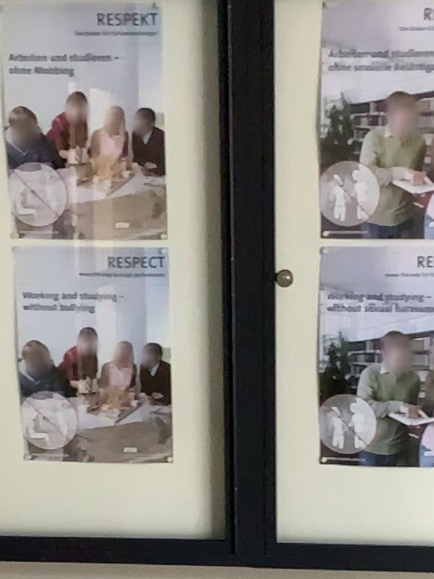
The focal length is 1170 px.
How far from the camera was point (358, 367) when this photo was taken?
2.19m

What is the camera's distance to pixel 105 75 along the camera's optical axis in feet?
7.24

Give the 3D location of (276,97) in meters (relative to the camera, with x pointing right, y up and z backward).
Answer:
(0.11, 0.35, -2.17)

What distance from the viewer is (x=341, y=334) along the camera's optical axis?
7.17 ft

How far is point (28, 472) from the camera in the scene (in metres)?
2.31

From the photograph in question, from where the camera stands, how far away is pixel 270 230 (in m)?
2.19

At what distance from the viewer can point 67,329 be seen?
89.3 inches

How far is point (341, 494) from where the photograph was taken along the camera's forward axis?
222 centimetres

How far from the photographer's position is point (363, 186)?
7.06 feet

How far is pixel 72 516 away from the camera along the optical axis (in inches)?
91.3

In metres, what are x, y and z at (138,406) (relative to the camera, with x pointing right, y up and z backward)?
(-0.15, -0.23, -2.26)
